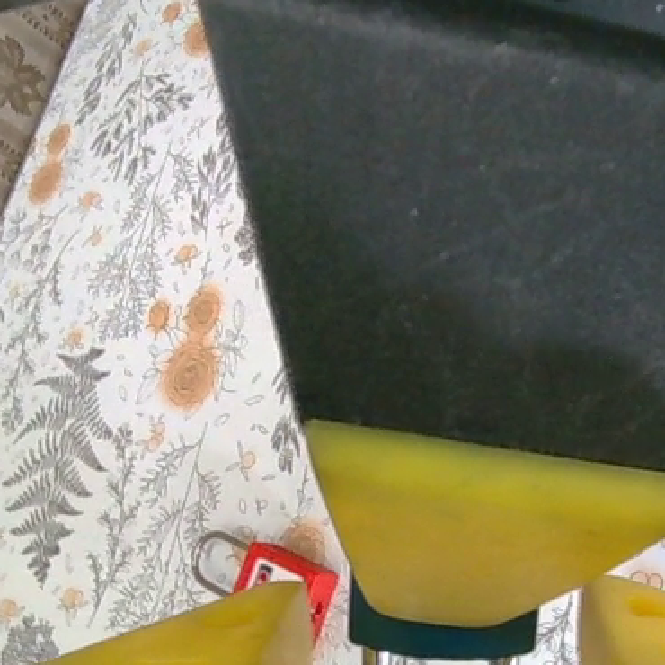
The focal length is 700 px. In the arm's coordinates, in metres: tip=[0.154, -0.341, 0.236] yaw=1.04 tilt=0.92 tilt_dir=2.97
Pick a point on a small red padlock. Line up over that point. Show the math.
Small red padlock: at (266, 561)
Spot straight below the gripper: (440, 613)
Offset right in the picture ≈ -0.187 m
Offset up in the picture ≈ 0.035 m
Picture right, in the arm's axes = (cos(yaw), sin(yaw)) = (cos(1.04), sin(1.04)) = (0.506, 0.862)
Picture up, in the arm's axes = (-sin(yaw), cos(yaw)) = (-0.862, 0.506)
Move = offset right · picture right + offset up · picture up = -0.187 · (0.506, 0.862) + 0.035 · (-0.862, 0.506) = (-0.125, -0.143) m
Goal = tip + move = (0.154, -0.341) + (-0.125, -0.143) = (0.029, -0.484) m
Distance to move = √((-0.125)² + (-0.143)²) = 0.190 m
Lined up already (within 0.02 m)? 0.190 ≥ 0.02, so no
